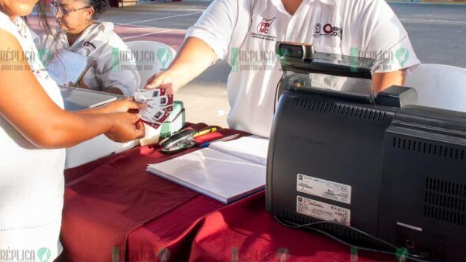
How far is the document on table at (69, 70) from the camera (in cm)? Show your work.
Endpoints: (82, 55), (58, 85)
True size ≈ 21.2 cm
Size in pixels = √((82 − 58)² + (85 − 55)²) = 38 px
Focal length ≈ 560 px
Depth = focal length × true size ÷ size in pixels = 560 × 21.2 ÷ 38 = 312.4 cm
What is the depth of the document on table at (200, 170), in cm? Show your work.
Endpoints: (160, 177), (267, 139)
True size ≈ 35.8 cm
Size in pixels = √((267 − 160)² + (177 − 139)²) = 114 px
Depth = focal length × true size ÷ size in pixels = 560 × 35.8 ÷ 114 = 175.9 cm
